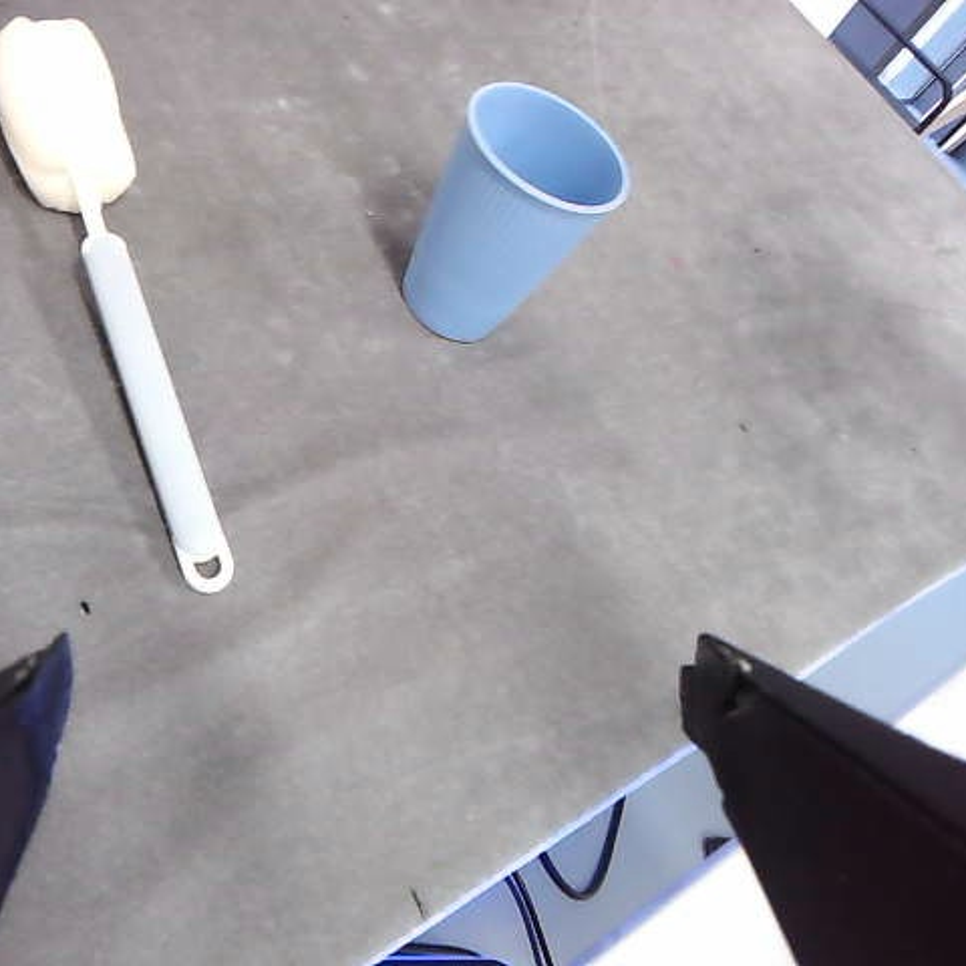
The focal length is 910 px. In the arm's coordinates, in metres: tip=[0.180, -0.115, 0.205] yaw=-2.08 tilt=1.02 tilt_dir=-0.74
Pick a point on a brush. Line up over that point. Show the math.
Brush: pixel (137, 363)
Where the gripper would land: (154, 921)
Error right in the picture: about -0.040 m
Error up in the picture: about 0.199 m
Picture right, in the arm's axes = (cos(yaw), sin(yaw)) = (cos(-2.08), sin(-2.08)) = (-0.487, -0.873)
Picture up, in the arm's axes = (-sin(yaw), cos(yaw)) = (0.873, -0.487)
Move = error right * picture right + error up * picture up = -0.040 * (-0.487, -0.873) + 0.199 * (0.873, -0.487) = (0.193, -0.062) m
Goal = tip + move = (0.180, -0.115) + (0.193, -0.062) = (0.373, -0.177) m
Distance to move = sqrt(0.193^2 + (-0.062)^2) = 0.203 m
Lined up before the move (within 0.02 m)? 0.203 >= 0.02, so no
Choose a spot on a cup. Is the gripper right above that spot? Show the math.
Cup: pixel (510, 212)
Where the gripper would land: (154, 921)
Error right in the picture: about 0.099 m
Error up in the picture: about 0.275 m
Picture right, in the arm's axes = (cos(yaw), sin(yaw)) = (cos(-2.08), sin(-2.08)) = (-0.487, -0.873)
Picture up, in the arm's axes = (-sin(yaw), cos(yaw)) = (0.873, -0.487)
Move = error right * picture right + error up * picture up = 0.099 * (-0.487, -0.873) + 0.275 * (0.873, -0.487) = (0.192, -0.220) m
Goal = tip + move = (0.180, -0.115) + (0.192, -0.220) = (0.372, -0.335) m
Distance to move = sqrt(0.192^2 + (-0.220)^2) = 0.292 m
Lined up (within 0.02 m)? 0.292 >= 0.02, so no
